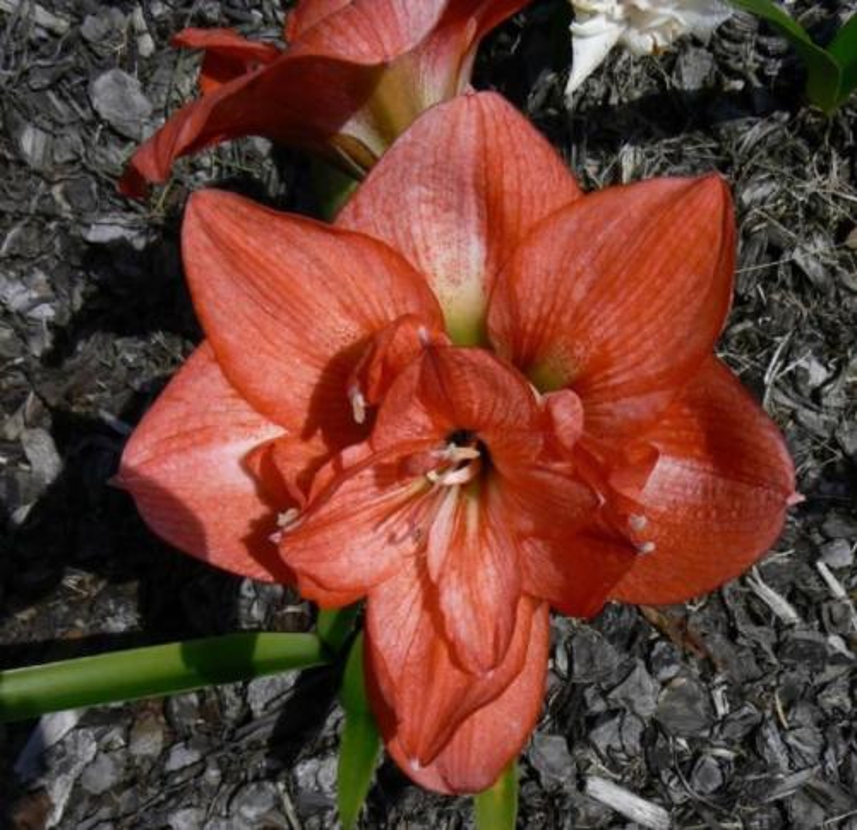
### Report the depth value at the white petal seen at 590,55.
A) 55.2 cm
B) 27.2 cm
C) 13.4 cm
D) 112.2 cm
A

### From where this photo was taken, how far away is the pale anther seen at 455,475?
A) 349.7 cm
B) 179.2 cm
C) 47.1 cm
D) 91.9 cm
C

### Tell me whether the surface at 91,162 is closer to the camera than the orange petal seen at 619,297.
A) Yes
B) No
B

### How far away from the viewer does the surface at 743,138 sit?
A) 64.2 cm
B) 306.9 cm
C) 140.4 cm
A

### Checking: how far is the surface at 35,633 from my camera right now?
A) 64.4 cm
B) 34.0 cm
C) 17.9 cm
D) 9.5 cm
A

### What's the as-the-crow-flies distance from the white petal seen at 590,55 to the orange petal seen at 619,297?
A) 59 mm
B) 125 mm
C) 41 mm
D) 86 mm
B

